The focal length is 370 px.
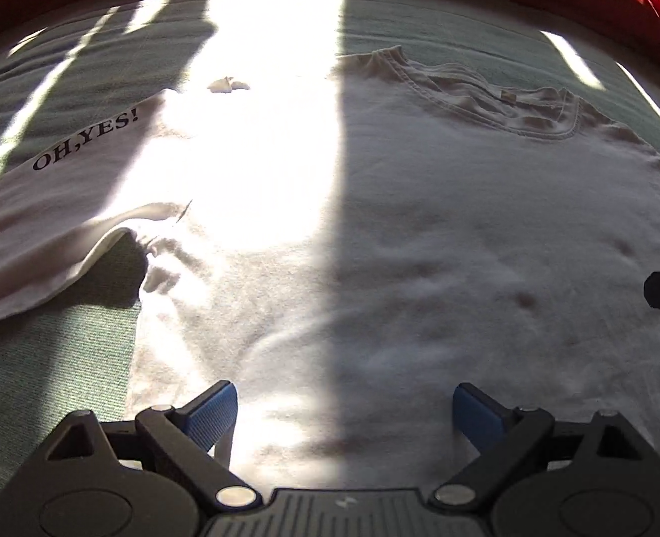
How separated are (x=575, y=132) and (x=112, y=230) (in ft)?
1.141

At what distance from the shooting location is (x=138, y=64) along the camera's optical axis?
27.3 cm

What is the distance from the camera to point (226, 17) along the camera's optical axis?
0.324 meters

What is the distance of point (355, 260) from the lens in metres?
0.178

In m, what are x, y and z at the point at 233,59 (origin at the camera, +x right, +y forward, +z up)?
(-0.083, 0.275, 0.178)

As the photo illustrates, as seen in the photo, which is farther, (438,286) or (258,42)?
(258,42)

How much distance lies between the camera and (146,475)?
0.059 meters

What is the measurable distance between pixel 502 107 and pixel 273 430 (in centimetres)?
28.4

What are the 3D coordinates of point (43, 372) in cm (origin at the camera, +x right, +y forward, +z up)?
(-14.2, 13.9, -4.7)

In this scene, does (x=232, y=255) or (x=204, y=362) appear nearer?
(x=204, y=362)

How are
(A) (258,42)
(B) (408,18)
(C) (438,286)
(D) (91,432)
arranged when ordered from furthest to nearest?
(B) (408,18), (A) (258,42), (C) (438,286), (D) (91,432)

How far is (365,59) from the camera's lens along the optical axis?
27.2 centimetres

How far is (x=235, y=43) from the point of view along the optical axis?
11.45 inches

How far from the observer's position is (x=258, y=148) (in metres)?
0.214

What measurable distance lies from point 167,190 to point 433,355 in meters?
0.163

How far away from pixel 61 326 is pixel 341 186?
6.52 inches

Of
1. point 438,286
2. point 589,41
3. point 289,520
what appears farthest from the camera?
point 589,41

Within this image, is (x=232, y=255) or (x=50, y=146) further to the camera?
(x=50, y=146)

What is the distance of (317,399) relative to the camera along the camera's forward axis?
0.479ft

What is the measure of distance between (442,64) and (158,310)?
30.1 centimetres

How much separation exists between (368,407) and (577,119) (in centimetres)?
31.2

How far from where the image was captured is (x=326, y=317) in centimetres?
16.3

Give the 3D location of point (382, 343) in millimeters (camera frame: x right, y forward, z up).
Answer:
(23, 159, -33)
